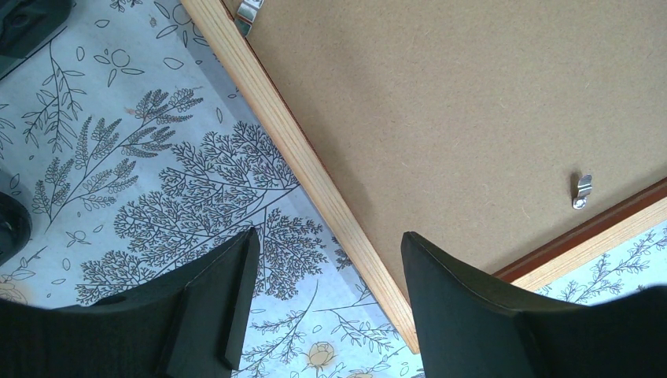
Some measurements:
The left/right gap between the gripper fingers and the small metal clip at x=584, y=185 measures fourteen centimetres right.
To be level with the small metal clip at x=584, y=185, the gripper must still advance four centimetres.
